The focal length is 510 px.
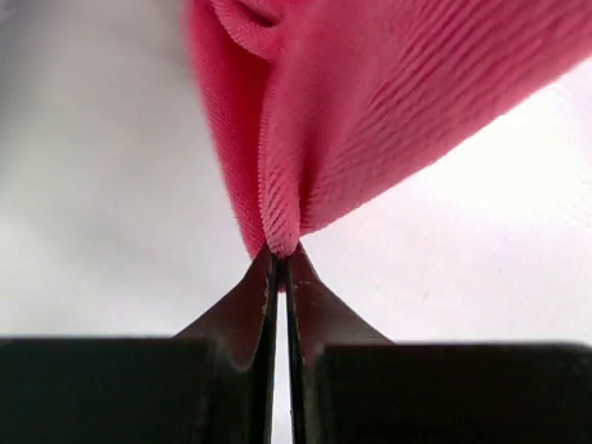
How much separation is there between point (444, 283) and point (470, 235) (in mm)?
33

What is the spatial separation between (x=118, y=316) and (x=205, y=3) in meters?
0.203

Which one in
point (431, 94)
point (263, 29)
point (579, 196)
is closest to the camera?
point (431, 94)

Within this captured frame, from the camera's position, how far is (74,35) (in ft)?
0.880

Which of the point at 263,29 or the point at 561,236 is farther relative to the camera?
the point at 561,236

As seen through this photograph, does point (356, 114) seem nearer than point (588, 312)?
Yes

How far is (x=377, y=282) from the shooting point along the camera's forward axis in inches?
12.13

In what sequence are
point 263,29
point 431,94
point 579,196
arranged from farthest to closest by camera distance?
point 579,196, point 263,29, point 431,94

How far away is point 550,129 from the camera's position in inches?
10.64

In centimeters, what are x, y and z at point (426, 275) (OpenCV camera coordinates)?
(7.7, 3.1, 30.5)

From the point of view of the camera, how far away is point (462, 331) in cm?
31.6

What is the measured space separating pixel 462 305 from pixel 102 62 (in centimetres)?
25.3

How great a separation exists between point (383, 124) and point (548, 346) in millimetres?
140

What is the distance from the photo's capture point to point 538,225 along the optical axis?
0.290 meters

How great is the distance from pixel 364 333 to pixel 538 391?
5.2cm

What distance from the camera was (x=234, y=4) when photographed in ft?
0.754

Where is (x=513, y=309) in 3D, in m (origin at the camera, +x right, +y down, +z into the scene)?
(0.131, 0.052, 0.309)

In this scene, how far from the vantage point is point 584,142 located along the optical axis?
0.272 m

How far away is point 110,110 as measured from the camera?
0.281m

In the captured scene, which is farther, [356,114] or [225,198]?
[225,198]

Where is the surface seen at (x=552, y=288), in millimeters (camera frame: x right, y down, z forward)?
(152, 39, 303)

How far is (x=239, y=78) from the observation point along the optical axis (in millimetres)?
239

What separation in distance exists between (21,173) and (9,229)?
0.127 ft
